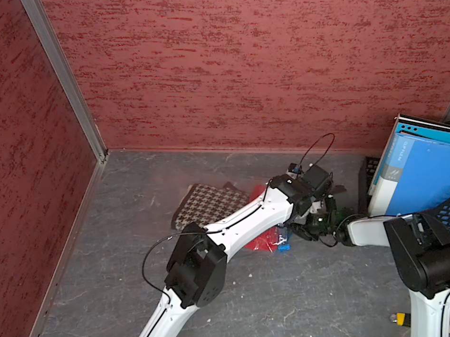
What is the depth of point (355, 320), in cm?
86.7
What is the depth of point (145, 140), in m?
1.232
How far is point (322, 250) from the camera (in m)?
0.988
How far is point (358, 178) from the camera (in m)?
1.162
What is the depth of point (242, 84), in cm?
104.2
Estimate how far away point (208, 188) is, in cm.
107.2
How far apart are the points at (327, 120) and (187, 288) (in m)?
0.777
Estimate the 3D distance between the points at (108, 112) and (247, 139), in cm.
47.3
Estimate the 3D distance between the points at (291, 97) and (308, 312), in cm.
63.2
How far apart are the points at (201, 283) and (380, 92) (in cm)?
82.5
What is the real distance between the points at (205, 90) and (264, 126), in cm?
23.6
